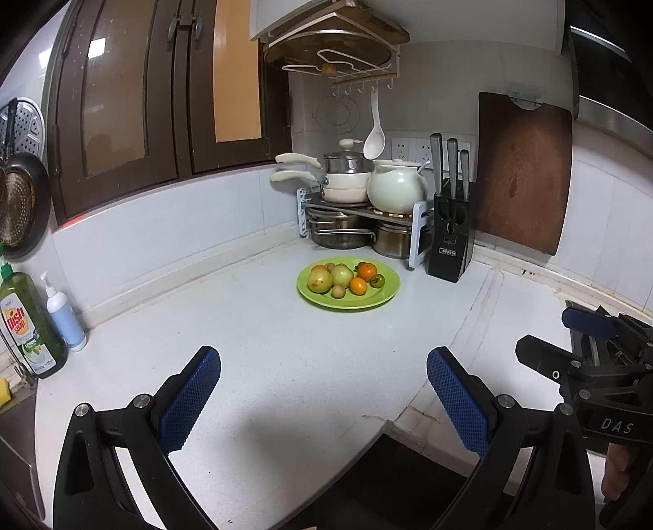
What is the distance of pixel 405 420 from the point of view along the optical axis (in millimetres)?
258

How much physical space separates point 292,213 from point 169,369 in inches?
23.99

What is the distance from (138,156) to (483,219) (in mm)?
920

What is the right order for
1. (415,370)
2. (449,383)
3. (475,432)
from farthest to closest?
(415,370) > (449,383) > (475,432)

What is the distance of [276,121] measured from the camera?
2.315 ft

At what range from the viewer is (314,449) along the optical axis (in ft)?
0.772

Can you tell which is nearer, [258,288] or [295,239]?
[258,288]

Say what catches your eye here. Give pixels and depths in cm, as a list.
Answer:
- small green tomato (378,280): 52.1 cm
- pot rack (359,212): 63.1 cm
- black knife block (451,241): 51.7 cm
- white teapot (397,190): 54.0 cm

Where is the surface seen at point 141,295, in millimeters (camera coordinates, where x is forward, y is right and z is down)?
(503, -451, 48)

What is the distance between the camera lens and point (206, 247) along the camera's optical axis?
2.042 ft

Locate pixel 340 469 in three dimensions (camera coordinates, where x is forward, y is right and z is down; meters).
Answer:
(0.211, 0.019, 0.207)

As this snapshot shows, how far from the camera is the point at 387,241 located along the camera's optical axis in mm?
658

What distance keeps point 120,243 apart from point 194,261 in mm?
211

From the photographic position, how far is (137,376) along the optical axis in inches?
12.30

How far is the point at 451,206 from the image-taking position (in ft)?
1.524

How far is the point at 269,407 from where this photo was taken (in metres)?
0.287

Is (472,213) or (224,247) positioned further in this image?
(224,247)

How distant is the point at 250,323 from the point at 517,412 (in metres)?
0.439
